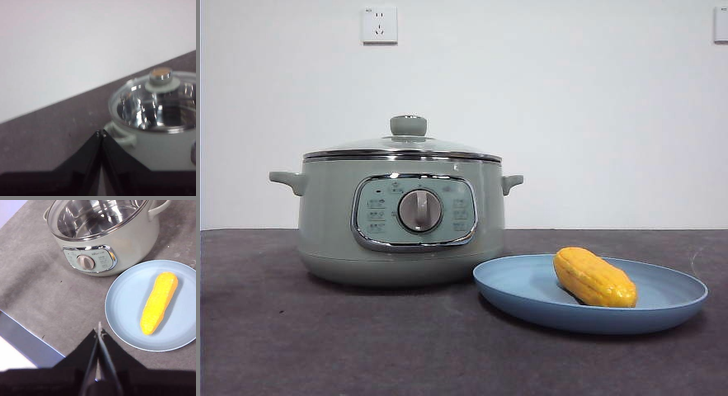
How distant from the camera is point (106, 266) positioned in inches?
15.38

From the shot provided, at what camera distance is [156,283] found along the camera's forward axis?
363mm

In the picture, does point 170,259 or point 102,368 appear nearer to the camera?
point 102,368

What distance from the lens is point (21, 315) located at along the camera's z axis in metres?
0.494

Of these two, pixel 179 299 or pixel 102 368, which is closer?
pixel 102 368

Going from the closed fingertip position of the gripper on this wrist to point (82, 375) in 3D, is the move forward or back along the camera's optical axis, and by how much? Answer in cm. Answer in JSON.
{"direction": "back", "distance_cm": 6.2}

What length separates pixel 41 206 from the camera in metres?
0.771

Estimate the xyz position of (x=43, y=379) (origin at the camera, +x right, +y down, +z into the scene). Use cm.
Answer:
(-1.6, 2.4, 5.4)

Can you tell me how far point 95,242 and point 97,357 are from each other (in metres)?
0.274

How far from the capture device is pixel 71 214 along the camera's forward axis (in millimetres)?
474

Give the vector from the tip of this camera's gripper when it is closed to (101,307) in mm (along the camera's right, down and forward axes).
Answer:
(7, -2, 288)

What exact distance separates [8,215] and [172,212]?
4.240 ft

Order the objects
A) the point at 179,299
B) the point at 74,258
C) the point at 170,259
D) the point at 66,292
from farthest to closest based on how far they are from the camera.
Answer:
the point at 66,292 > the point at 170,259 > the point at 74,258 > the point at 179,299

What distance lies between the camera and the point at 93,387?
2.60 inches

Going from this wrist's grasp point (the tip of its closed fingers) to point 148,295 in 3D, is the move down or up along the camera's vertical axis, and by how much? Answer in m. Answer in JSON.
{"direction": "up", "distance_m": 0.031}

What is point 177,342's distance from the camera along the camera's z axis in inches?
12.76

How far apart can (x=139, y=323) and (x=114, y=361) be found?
29.4 cm

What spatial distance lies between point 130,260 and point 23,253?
41.5cm

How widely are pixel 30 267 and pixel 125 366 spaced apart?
1.855 ft

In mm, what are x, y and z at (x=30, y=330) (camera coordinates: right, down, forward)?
(-167, 80, 459)

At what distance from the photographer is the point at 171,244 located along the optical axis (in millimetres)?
446

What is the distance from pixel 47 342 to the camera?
0.424 metres

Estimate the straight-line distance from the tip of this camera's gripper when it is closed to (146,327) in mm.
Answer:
221

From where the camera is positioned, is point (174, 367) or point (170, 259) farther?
point (170, 259)

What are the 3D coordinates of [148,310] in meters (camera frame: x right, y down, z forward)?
(0.093, 0.024, 0.342)

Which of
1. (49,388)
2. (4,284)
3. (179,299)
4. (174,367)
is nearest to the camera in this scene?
(49,388)

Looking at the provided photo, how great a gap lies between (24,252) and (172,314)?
525 mm
